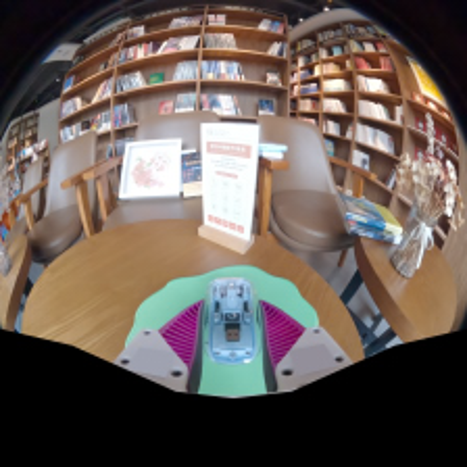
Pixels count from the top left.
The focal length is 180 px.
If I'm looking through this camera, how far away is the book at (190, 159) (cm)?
77.7 centimetres
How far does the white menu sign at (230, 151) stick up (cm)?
21.2 centimetres
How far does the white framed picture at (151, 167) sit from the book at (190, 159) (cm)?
19.2 centimetres
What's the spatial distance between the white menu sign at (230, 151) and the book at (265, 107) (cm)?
176.2 centimetres
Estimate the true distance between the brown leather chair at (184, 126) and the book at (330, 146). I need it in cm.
255.2 centimetres
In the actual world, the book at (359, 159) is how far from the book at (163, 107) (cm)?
235.6 centimetres
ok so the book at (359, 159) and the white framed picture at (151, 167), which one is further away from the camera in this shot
The book
